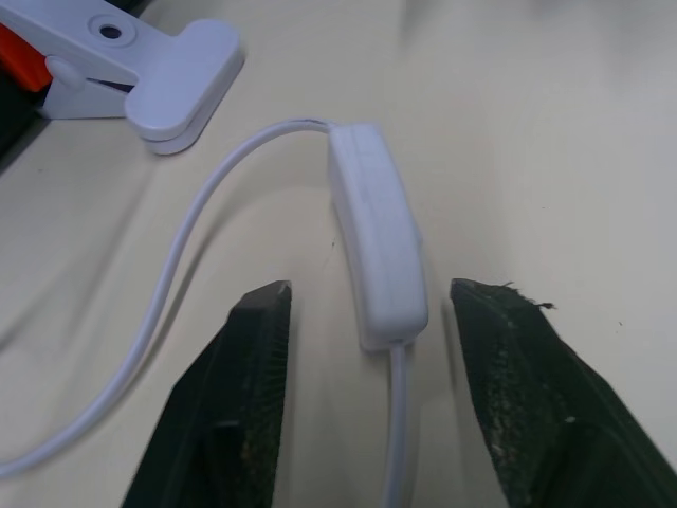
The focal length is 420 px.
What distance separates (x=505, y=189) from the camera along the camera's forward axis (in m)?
0.131

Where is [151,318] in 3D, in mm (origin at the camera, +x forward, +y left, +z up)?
(124, 56, -19)

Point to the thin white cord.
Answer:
[397, 445]

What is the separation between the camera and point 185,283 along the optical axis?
13.1cm

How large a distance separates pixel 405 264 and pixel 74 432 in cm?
10.0

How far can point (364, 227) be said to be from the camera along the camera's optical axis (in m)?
0.092

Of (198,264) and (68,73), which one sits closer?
(198,264)

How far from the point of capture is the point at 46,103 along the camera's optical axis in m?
0.192

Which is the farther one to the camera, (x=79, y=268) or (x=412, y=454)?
(x=79, y=268)

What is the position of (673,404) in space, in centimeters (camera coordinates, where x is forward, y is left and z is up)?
(9.0, -7.3, -3.3)

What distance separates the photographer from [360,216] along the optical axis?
0.094 meters

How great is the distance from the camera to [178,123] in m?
0.162

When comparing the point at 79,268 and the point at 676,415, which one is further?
the point at 79,268

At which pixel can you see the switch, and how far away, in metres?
[377, 248], 0.089 metres

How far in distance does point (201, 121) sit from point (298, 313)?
0.102 m

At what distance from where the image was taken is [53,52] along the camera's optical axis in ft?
0.557

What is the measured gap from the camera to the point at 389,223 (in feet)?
0.301

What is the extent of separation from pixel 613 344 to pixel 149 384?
4.73 inches

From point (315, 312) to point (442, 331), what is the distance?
0.116 ft
